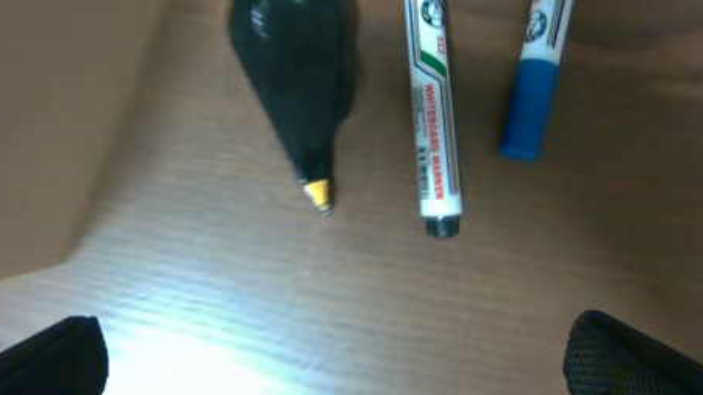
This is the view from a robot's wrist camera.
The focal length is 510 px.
**Question:** depth of the spot at pixel [581, 266] relative to the spot at pixel [41, 377], how much more
(Unit: meters)
**Answer:** about 0.136 meters

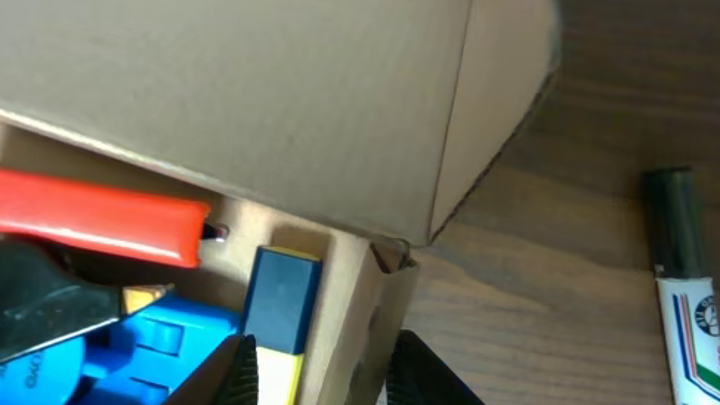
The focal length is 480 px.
**Question:** depth of the spot at pixel [204, 293] relative to the spot at pixel [383, 31], how much more
(Unit: meters)
**Answer:** about 0.044 meters

